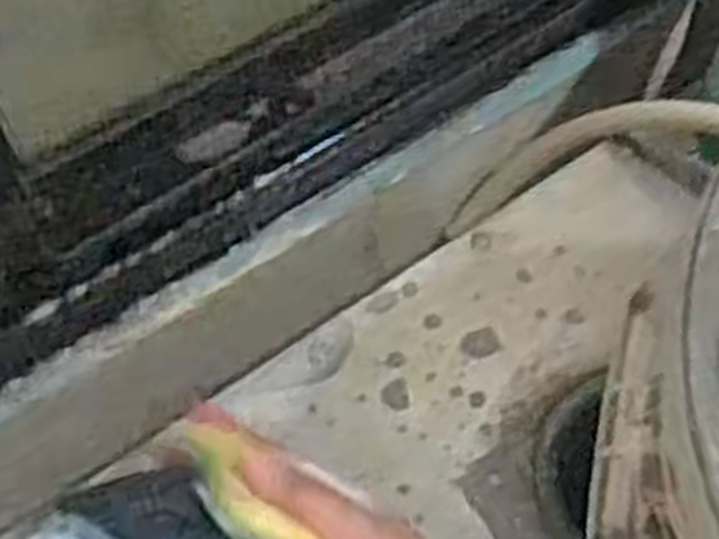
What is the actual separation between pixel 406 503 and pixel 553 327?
13.3 cm

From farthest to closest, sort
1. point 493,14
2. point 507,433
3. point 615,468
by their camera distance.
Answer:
point 493,14
point 507,433
point 615,468

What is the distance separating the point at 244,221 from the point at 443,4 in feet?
0.611

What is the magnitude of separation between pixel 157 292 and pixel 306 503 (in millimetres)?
340

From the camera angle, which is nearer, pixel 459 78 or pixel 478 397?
pixel 478 397

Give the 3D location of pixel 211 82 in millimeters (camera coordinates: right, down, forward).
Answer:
(-87, -111, 733)

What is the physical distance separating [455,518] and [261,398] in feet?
0.413

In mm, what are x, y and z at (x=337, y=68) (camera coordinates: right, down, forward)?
(-14, -126, 767)

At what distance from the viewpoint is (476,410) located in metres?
0.701

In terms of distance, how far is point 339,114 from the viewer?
0.777 meters

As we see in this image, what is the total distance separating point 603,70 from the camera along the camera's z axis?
990 mm

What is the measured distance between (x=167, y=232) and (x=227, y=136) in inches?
2.68

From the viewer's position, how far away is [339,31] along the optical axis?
2.485ft

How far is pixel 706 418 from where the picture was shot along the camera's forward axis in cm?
37.5

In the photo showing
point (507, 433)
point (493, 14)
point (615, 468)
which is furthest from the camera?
point (493, 14)

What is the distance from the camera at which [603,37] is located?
0.848 metres

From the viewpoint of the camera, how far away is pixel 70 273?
714 mm

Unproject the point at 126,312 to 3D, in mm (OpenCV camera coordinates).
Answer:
(-139, 25, 753)

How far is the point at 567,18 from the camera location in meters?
0.824

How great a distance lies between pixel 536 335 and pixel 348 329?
0.110m

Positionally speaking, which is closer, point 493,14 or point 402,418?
point 402,418

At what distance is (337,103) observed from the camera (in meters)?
0.774

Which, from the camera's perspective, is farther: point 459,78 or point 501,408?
point 459,78
